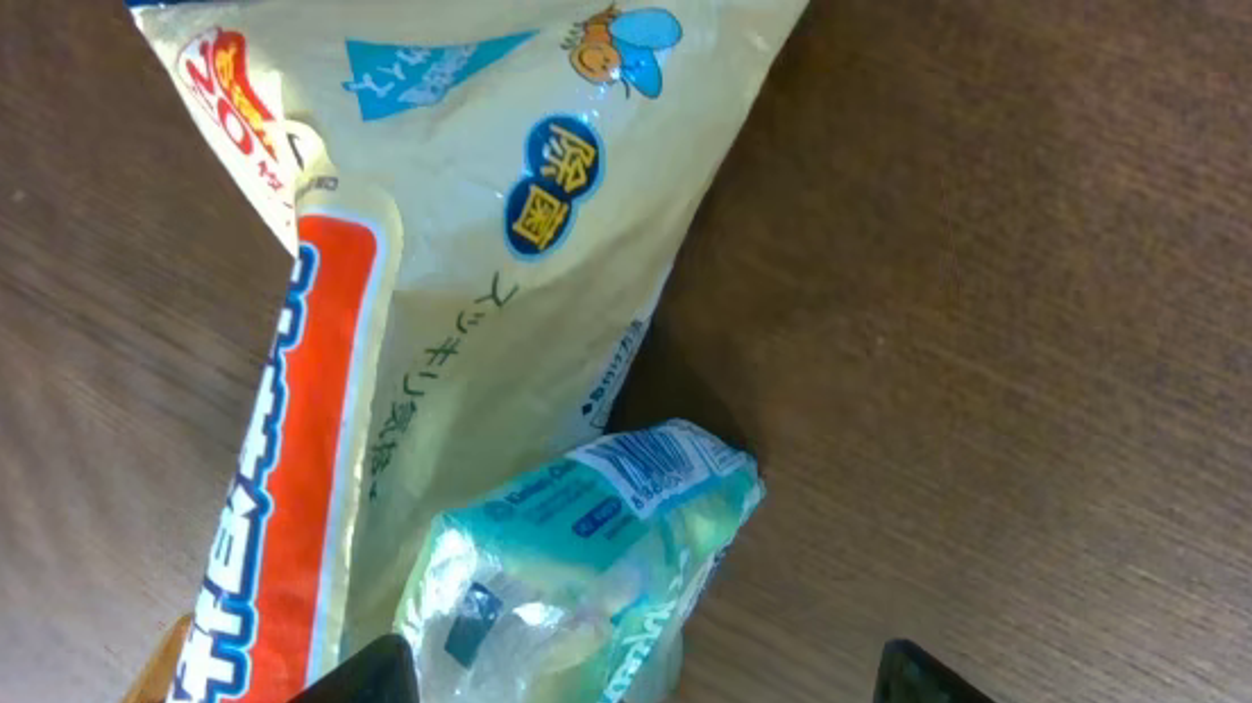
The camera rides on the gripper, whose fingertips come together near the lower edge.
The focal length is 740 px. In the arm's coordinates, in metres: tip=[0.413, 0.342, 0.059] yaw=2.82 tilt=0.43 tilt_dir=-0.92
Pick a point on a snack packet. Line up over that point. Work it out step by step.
Snack packet: at (470, 146)
Where the gripper would land: (680, 620)
Offset right in the picture ≈ -0.028 m
Offset up in the picture ≈ 0.068 m
Picture right, in the arm's axes = (cos(yaw), sin(yaw)) = (cos(2.82), sin(2.82)) = (-0.949, 0.316)
Picture up, in the arm's axes = (-sin(yaw), cos(yaw)) = (-0.316, -0.949)
Move = offset right × picture right + offset up × picture up = -0.028 × (-0.949, 0.316) + 0.068 × (-0.316, -0.949) = (0.005, -0.073) m
Target = tip + move = (0.413, 0.342) + (0.005, -0.073) = (0.418, 0.269) m
Distance to move = √(0.005² + (-0.073)²) = 0.073 m
Lined up before the move (within 0.02 m)? 0.073 ≥ 0.02, so no
